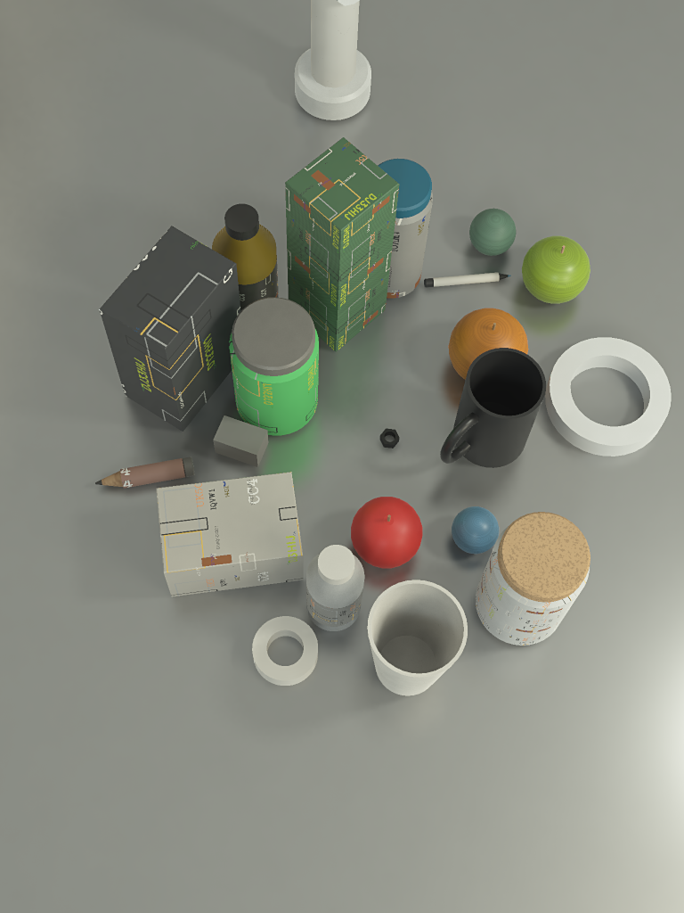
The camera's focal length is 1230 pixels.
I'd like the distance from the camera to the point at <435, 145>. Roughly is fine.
52 inches.
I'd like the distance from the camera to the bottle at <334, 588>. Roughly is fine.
40 inches.
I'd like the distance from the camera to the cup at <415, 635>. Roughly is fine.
43 inches.
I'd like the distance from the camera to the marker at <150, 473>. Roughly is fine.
44 inches.
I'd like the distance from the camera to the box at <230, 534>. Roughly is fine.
41 inches.
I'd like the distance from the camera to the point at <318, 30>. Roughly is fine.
48 inches.
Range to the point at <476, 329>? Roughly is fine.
45 inches.
